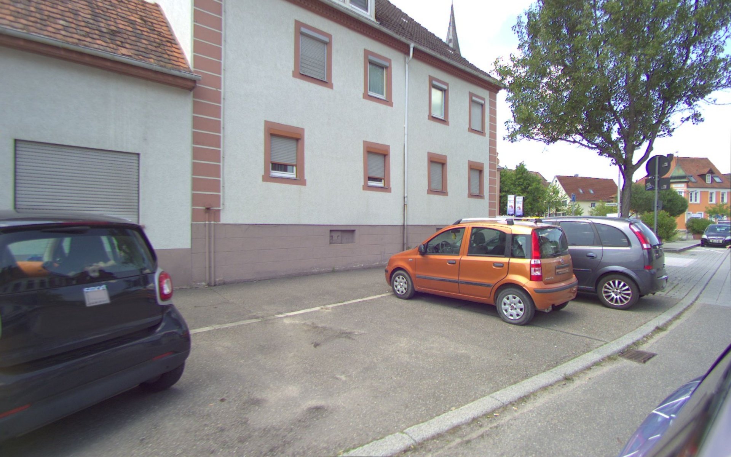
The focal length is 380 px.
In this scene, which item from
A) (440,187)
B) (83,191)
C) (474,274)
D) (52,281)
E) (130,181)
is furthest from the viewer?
(440,187)

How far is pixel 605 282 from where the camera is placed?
687cm

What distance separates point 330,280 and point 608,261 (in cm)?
570

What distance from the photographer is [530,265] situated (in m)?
5.54

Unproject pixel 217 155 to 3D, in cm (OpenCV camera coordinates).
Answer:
(-322, -148, 848)

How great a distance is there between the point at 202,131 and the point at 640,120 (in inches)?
415

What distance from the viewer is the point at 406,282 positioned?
24.0ft

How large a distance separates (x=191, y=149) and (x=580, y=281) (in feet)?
25.6

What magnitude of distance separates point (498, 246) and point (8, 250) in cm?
632

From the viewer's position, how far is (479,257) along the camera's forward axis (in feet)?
20.1

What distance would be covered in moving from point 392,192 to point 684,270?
9523 millimetres

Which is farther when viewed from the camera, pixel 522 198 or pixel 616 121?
pixel 522 198

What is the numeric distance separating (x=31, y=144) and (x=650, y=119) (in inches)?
503

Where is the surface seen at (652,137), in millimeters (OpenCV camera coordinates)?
(7081, -2020, 9163)

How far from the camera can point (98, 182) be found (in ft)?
23.0

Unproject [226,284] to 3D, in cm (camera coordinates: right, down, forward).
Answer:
(-299, 130, 846)

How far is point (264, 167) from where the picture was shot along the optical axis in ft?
30.3

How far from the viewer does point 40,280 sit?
2359 millimetres

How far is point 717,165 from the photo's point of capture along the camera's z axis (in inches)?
2529

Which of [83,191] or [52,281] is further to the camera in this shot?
[83,191]

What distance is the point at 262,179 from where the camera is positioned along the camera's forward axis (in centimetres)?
921

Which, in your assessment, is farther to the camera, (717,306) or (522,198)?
(522,198)

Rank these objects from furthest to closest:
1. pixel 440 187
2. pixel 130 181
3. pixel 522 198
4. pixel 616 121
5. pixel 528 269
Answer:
pixel 522 198 → pixel 440 187 → pixel 616 121 → pixel 130 181 → pixel 528 269
